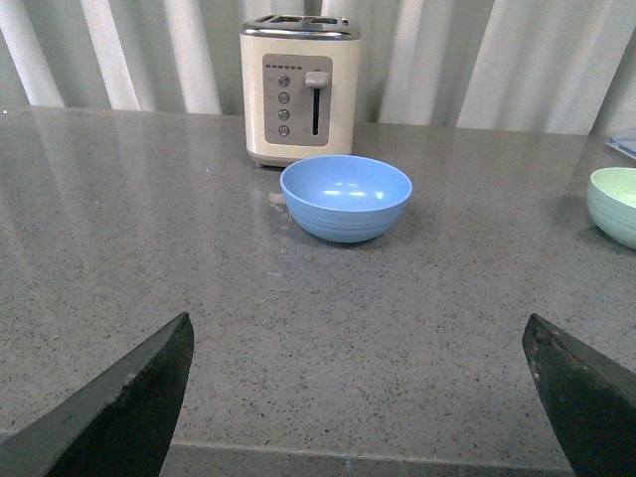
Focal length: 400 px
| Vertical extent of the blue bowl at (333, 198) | 5.6 cm |
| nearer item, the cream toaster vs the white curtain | the cream toaster |
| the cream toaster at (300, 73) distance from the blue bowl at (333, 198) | 15.6 cm |
